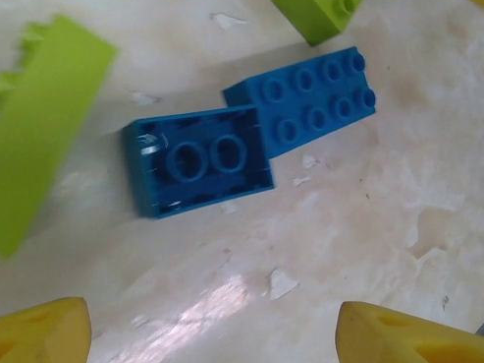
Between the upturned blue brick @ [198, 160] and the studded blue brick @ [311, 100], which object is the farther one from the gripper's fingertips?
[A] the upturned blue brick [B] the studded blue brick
B

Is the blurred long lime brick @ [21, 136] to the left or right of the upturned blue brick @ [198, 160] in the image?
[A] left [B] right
A

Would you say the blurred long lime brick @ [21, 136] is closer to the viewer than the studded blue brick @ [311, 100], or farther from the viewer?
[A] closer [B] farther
A

